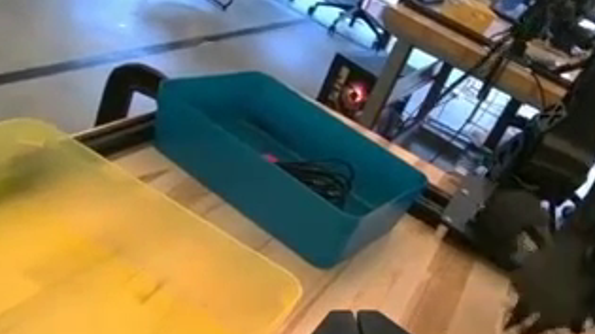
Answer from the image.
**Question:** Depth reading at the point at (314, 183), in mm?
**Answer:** Estimated at 656 millimetres.

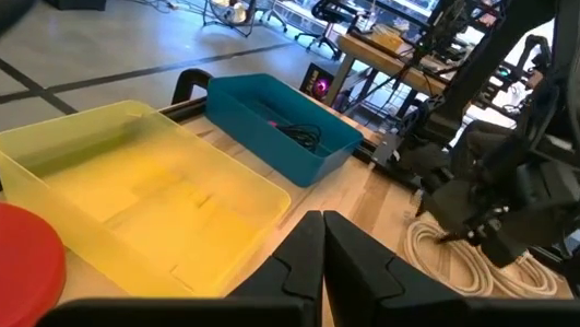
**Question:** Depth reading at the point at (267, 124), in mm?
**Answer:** Estimated at 561 millimetres.

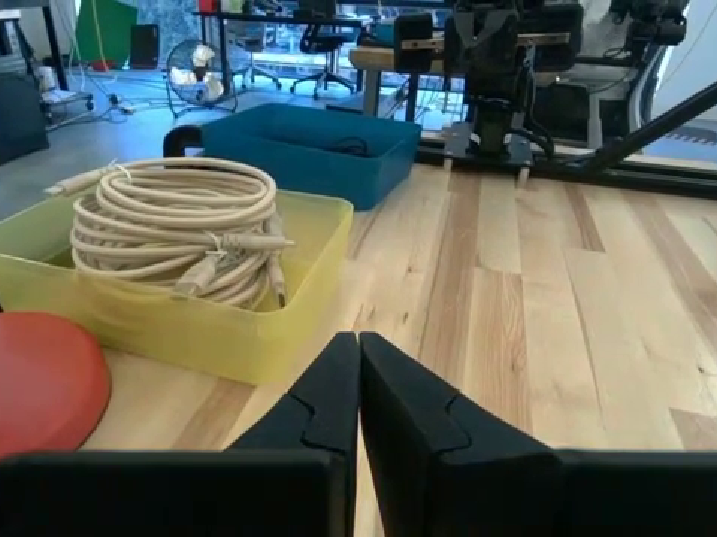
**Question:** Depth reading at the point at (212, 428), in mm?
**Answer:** Estimated at 284 millimetres.

